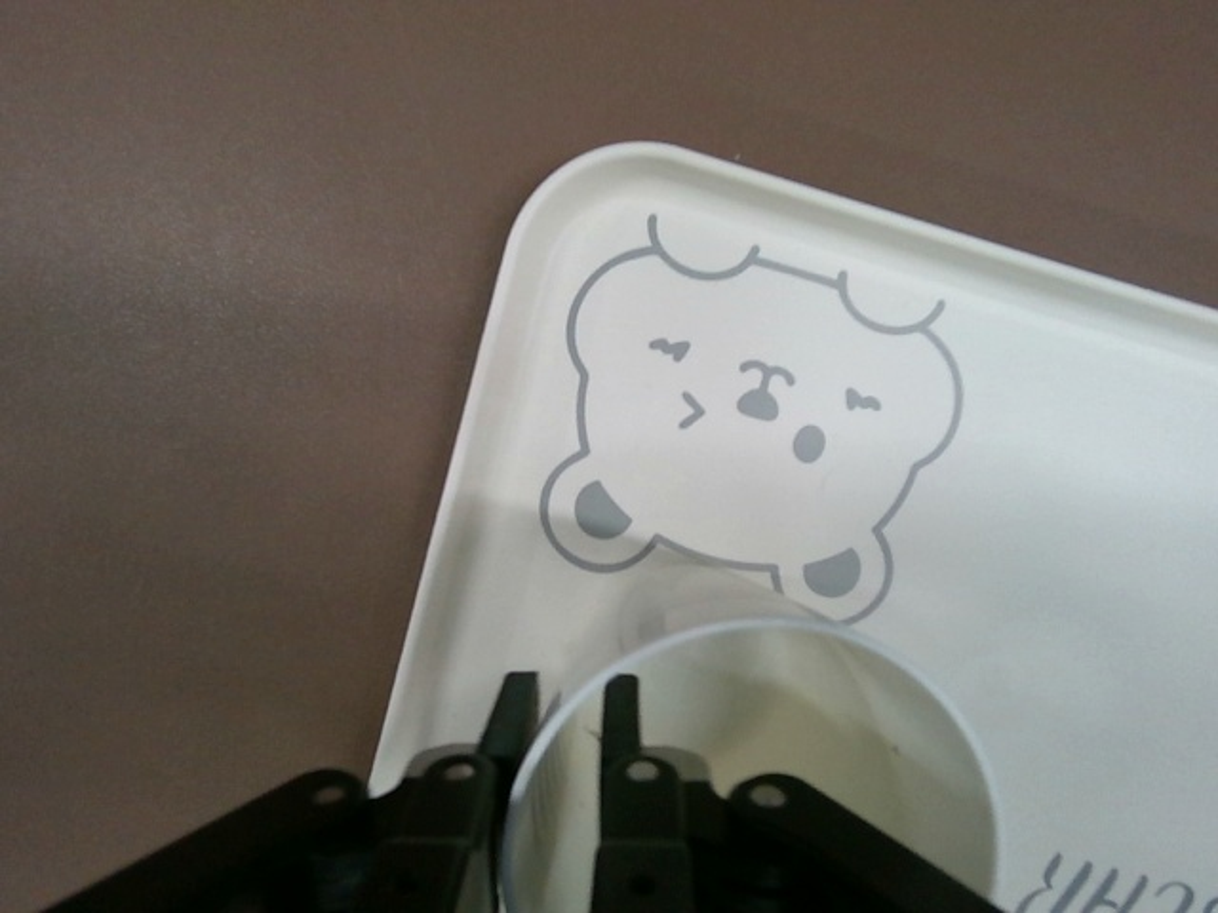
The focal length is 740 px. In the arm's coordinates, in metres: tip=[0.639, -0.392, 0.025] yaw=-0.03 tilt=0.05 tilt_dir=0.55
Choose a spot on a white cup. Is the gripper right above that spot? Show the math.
White cup: pixel (758, 685)
Where the gripper would land: (569, 737)
Offset right in the picture ≈ 0.048 m
Offset up in the picture ≈ 0.003 m
Picture right, in the arm's axes = (cos(yaw), sin(yaw)) = (cos(-0.03), sin(-0.03)) = (1.000, -0.030)
Picture up, in the arm's axes = (-sin(yaw), cos(yaw)) = (0.030, 1.000)
Move = offset right × picture right + offset up × picture up = 0.048 × (1.000, -0.030) + 0.003 × (0.030, 1.000) = (0.048, 0.002) m
Goal = tip + move = (0.639, -0.392) + (0.048, 0.002) = (0.687, -0.390) m
Length of the move = √(0.048² + 0.002²) = 0.048 m
Lined up (within 0.02 m)? 0.048 ≥ 0.02, so no
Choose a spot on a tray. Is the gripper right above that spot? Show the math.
Tray: pixel (933, 432)
Where the gripper would land: (569, 737)
Offset right in the picture ≈ 0.096 m
Offset up in the picture ≈ 0.067 m
Picture right, in the arm's axes = (cos(yaw), sin(yaw)) = (cos(-0.03), sin(-0.03)) = (1.000, -0.030)
Picture up, in the arm's axes = (-sin(yaw), cos(yaw)) = (0.030, 1.000)
Move = offset right × picture right + offset up × picture up = 0.096 × (1.000, -0.030) + 0.067 × (0.030, 1.000) = (0.098, 0.064) m
Goal = tip + move = (0.639, -0.392) + (0.098, 0.064) = (0.737, -0.328) m
Length of the move = √(0.098² + 0.064²) = 0.117 m
Lined up (within 0.02 m)? 0.117 ≥ 0.02, so no
